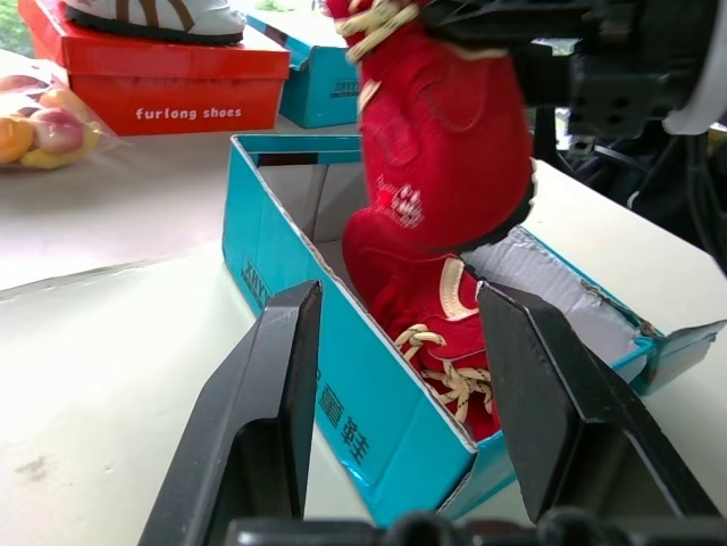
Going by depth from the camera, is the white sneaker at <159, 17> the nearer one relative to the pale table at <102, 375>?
no
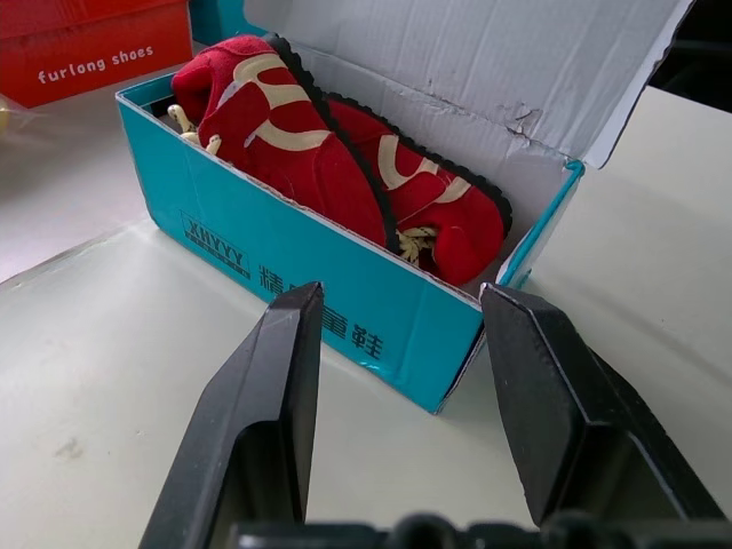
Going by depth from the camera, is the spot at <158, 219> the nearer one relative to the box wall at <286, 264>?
no
